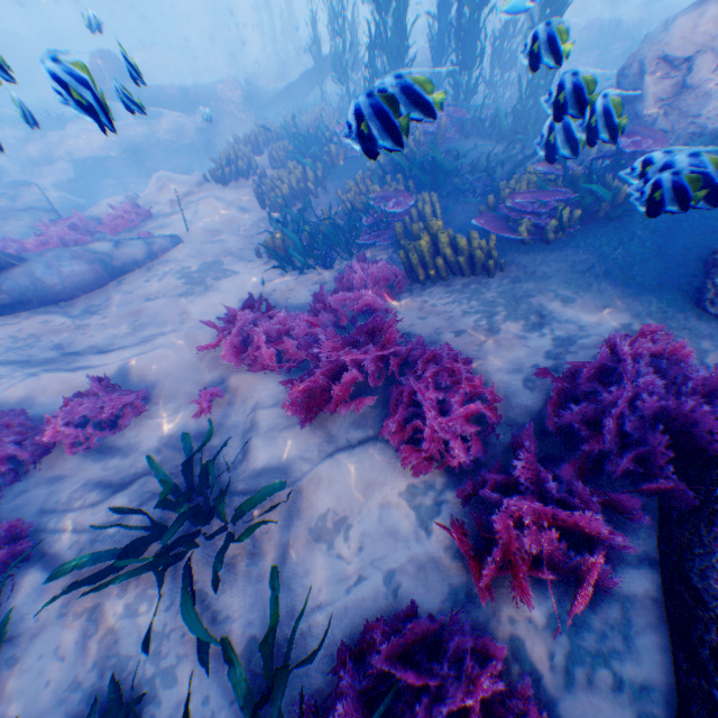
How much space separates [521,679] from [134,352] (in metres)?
6.32

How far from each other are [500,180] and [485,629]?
24.4ft

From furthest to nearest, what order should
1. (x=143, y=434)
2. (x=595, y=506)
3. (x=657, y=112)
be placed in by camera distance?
(x=657, y=112) → (x=143, y=434) → (x=595, y=506)

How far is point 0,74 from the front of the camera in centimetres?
375

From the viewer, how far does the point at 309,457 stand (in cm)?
395

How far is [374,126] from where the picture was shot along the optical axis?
3215mm

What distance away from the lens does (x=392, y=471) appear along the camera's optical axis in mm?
3496

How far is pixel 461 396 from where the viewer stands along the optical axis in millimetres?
3455

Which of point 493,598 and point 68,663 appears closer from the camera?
point 493,598

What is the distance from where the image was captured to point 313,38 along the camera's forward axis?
14.0 meters

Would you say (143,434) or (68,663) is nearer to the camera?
(68,663)

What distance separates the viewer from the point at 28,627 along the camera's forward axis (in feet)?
10.2

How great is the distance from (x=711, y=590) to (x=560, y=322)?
2.84 m

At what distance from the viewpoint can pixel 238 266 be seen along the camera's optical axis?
7809 mm

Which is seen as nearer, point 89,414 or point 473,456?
point 473,456

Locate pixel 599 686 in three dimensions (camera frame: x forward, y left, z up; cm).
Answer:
(218, -146, -199)

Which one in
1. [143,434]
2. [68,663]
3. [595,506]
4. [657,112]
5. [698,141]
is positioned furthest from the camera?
[657,112]

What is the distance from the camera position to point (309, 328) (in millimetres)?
5328

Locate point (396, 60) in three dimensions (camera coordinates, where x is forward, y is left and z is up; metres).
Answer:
(9.98, -1.05, 8.32)

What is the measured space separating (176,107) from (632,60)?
61.2 ft

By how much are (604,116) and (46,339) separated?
8.53 meters

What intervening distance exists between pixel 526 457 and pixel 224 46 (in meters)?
59.0

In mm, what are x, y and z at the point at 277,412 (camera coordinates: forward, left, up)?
(4496, 1019, -667)
